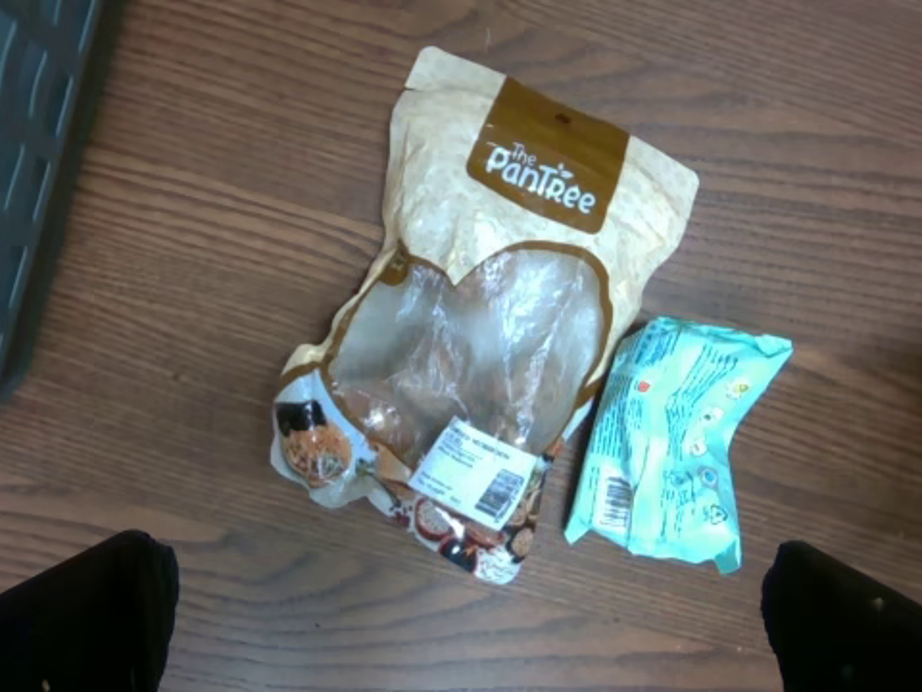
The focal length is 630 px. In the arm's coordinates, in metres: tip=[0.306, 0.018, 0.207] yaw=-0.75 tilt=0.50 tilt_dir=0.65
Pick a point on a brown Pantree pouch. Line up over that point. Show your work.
Brown Pantree pouch: at (431, 404)
Going straight down, the gripper lands at: (423, 439)
Error right in the picture ~ 0.003 m
Error up in the picture ~ 0.016 m
Picture right, in the arm's axes = (cos(yaw), sin(yaw)) = (cos(-0.75), sin(-0.75)) = (0.732, -0.682)
Picture up, in the arm's axes = (-sin(yaw), cos(yaw)) = (0.682, 0.732)
Move = error right * picture right + error up * picture up = 0.003 * (0.732, -0.682) + 0.016 * (0.682, 0.732) = (0.013, 0.010) m
Target = tip + move = (0.306, 0.018) + (0.013, 0.010) = (0.319, 0.028) m
Distance to move = sqrt(0.013**2 + 0.010**2) = 0.016 m
Lined up to begin with (within 0.02 m)? 0.016 < 0.02, so yes
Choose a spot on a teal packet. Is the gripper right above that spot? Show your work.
Teal packet: at (696, 371)
Going straight down, the gripper lands at: (423, 439)
Error right in the picture ~ 0.124 m
Error up in the picture ~ 0.032 m
Picture right, in the arm's axes = (cos(yaw), sin(yaw)) = (cos(-0.75), sin(-0.75)) = (0.732, -0.682)
Picture up, in the arm's axes = (-sin(yaw), cos(yaw)) = (0.682, 0.732)
Move = error right * picture right + error up * picture up = 0.124 * (0.732, -0.682) + 0.032 * (0.682, 0.732) = (0.113, -0.061) m
Target = tip + move = (0.306, 0.018) + (0.113, -0.061) = (0.419, -0.043) m
Distance to move = sqrt(0.113**2 + (-0.061)**2) = 0.128 m
Lined up (within 0.02 m)? 0.128 >= 0.02, so no
